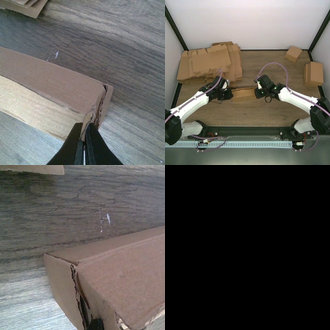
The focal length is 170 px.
Query: Is the box seen at (153, 270) sitting left or right of the fingertips?
Result: right
Query: Vertically, in the tool's frame, how far is it from the tool tip's line to the box seen at (153, 270), in cm? Digits only. Count down as positive.
Result: -3.1
Query: So how far away from us is the box seen at (153, 270) in this picture, in cm? Digits only.
Result: 9.4
